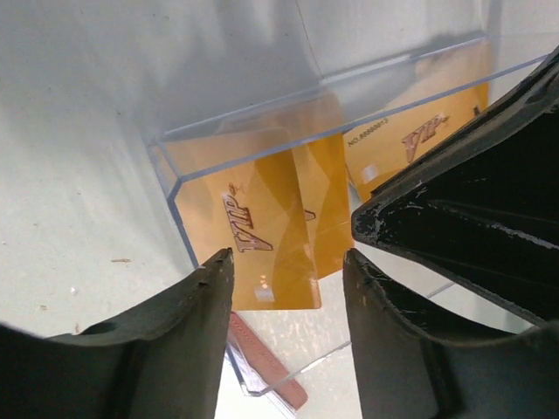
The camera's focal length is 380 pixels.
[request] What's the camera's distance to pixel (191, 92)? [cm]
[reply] 15.1 cm
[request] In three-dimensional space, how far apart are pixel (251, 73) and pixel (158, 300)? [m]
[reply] 0.104 m
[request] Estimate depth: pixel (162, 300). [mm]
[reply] 93 mm
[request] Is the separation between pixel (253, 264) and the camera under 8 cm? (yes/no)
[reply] no
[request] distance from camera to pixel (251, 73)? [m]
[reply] 0.158 m
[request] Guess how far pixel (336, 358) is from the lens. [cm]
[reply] 25.2 cm
